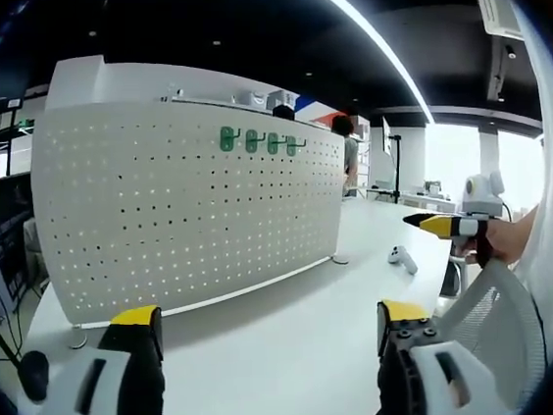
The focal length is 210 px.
<question>Along the viewing direction, how far away is the mounting plate at (187, 212) (metres)? Number only.</question>
<answer>0.321</answer>
<question>Along the viewing direction, how far away is the spot at (164, 128) (metres)? Number only.</question>
<answer>0.269</answer>
<question>Along the viewing direction, how far away is the spot at (240, 77) (metres)? Number only.</question>
<answer>2.781</answer>
<question>Along the viewing direction, how far away is the spot at (319, 118) (metres)? Number only.</question>
<answer>4.199</answer>
<question>Along the viewing direction, how far away is the spot at (144, 188) (metres)? Number only.</question>
<answer>0.268</answer>
<question>Along the viewing direction, how far away is the spot at (288, 157) (metres)? Number only.</question>
<answer>0.441</answer>
<question>Please tell me whether the spot at (125, 135) or the spot at (238, 90) is farther from the camera.</question>
<answer>spot at (238, 90)</answer>
